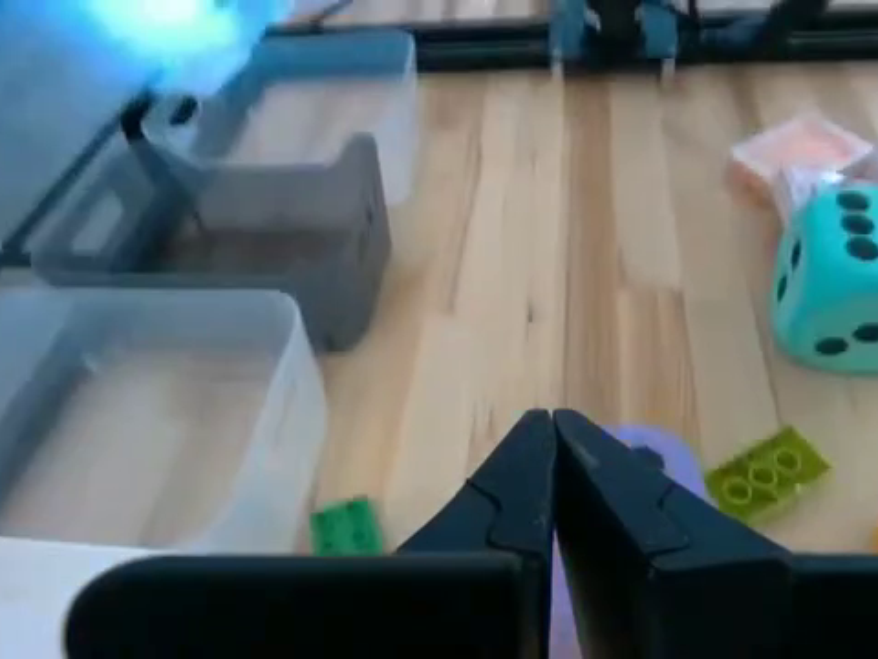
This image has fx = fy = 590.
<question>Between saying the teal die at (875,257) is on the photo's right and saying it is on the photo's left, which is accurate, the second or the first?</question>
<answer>the first</answer>
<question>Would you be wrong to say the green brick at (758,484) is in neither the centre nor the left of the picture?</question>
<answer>no</answer>
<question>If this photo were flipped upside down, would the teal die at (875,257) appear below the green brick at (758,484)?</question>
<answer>yes</answer>
